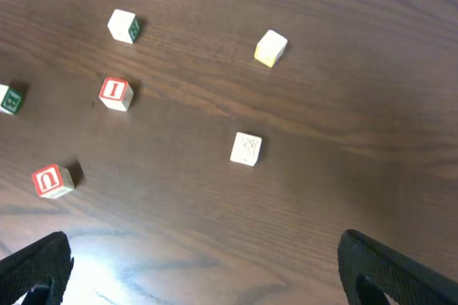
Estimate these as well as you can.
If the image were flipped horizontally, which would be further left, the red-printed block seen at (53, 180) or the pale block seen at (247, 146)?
the pale block
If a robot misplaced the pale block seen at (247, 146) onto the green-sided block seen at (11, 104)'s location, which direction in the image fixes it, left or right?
right
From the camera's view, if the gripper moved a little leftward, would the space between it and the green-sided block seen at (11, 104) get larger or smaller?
smaller
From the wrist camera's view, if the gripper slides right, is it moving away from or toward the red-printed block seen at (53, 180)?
away from
